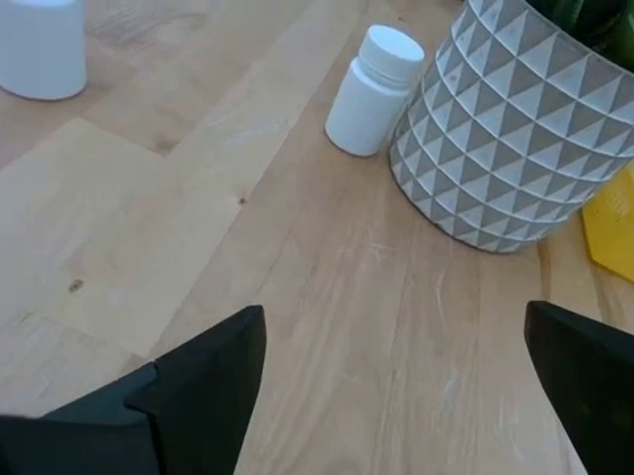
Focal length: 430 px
What lateral offset separates the patterned plant pot at (530, 118) from the gripper's fingertips? Roughly is fine. Reply in plain English. 3 inches right to line up with the patterned plant pot at (530, 118).
Approach-axis distance from fingertips to the bottle at (374, 90), please. Roughly is fine. Reply in plain English. The bottle at (374, 90): 6 inches.
How far must I push the gripper forward so the fingertips line up with the patterned plant pot at (530, 118)? Roughly is fine. Reply in plain English. The patterned plant pot at (530, 118) is 5 inches ahead.
Looking through the gripper camera, what's the vertical distance between the gripper's aim line and the bottle at (374, 90)? Roughly is fine. Reply in plain English. Looks like 2 inches up.
